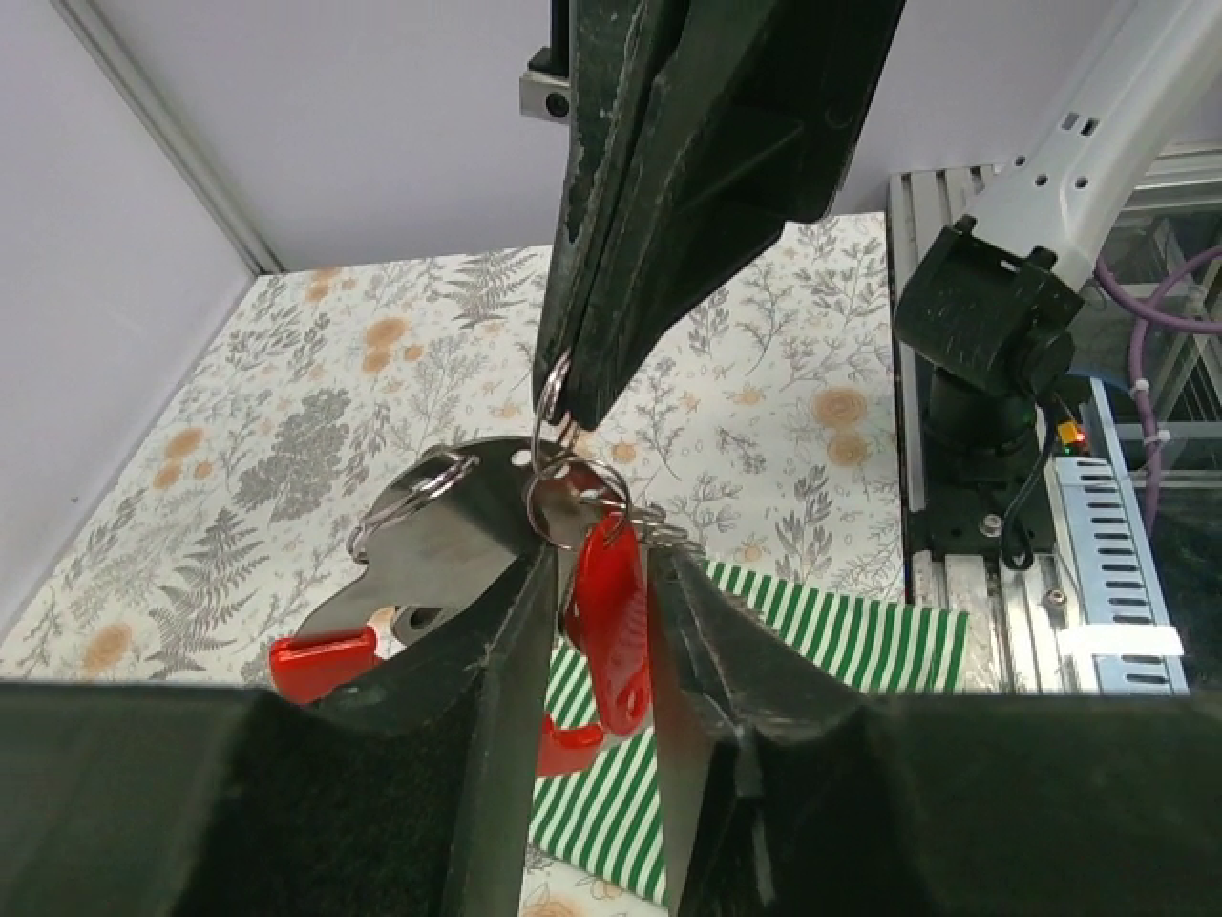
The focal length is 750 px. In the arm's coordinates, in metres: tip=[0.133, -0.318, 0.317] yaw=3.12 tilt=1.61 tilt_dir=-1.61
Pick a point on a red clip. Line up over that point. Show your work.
Red clip: pixel (312, 667)
Going straight down, the gripper lands at: (596, 560)
Gap right in the image ≈ -0.054 m
Gap up in the image ≈ -0.020 m
Image right, in the arm's axes = (cos(yaw), sin(yaw)) = (cos(3.12), sin(3.12)) = (-1.000, 0.022)
Image up, in the arm's axes = (-sin(yaw), cos(yaw)) = (-0.022, -1.000)
Move = gap right * image right + gap up * image up = -0.054 * (-1.000, 0.022) + (-0.020) * (-0.022, -1.000) = (0.054, 0.019) m
Target = tip + move = (0.133, -0.318) + (0.054, 0.019) = (0.187, -0.299) m
Length of the move = sqrt(0.054^2 + 0.019^2) = 0.057 m
Already lined up (within 0.02 m)? 0.057 >= 0.02, so no
